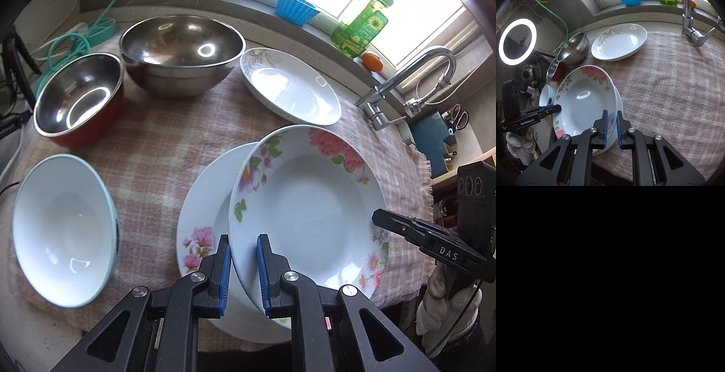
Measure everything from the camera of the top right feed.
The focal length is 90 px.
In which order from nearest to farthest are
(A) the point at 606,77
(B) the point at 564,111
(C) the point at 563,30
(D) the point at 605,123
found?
(D) the point at 605,123 → (A) the point at 606,77 → (B) the point at 564,111 → (C) the point at 563,30

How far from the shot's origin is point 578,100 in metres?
0.19

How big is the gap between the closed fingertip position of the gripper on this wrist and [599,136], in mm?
57

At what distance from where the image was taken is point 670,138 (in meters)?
0.12

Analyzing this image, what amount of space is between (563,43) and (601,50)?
402 mm

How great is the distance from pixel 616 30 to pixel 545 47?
1.835ft

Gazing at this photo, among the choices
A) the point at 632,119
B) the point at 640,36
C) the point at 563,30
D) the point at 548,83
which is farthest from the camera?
the point at 563,30

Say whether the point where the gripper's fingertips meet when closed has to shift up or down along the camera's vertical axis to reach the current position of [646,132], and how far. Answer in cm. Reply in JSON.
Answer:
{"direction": "down", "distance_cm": 4.5}

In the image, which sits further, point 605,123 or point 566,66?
point 566,66

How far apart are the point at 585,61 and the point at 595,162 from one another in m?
0.33

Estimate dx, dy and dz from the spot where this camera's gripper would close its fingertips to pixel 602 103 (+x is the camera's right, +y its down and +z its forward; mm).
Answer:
(-17, -13, 26)

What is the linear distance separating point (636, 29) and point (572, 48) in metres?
0.26

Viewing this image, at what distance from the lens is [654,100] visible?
163 millimetres

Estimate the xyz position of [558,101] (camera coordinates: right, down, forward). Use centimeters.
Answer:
(-13.4, 2.9, 19.8)

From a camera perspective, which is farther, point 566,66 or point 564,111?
point 566,66

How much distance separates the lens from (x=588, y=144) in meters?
0.06

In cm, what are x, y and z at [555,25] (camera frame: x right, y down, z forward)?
(-45.3, -53.2, 45.9)

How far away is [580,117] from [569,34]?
704 mm

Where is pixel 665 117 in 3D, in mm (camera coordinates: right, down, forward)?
(107, 52, 142)

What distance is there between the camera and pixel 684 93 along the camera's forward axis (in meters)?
0.14

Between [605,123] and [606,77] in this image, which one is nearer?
[605,123]

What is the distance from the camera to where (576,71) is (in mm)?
188

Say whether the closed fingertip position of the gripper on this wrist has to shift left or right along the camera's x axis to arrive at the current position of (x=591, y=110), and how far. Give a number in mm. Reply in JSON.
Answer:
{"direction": "left", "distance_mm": 40}

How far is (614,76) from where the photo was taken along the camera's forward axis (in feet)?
0.73

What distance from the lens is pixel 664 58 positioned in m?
0.18

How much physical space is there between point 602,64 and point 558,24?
61.9 cm

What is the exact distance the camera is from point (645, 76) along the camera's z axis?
0.611 ft
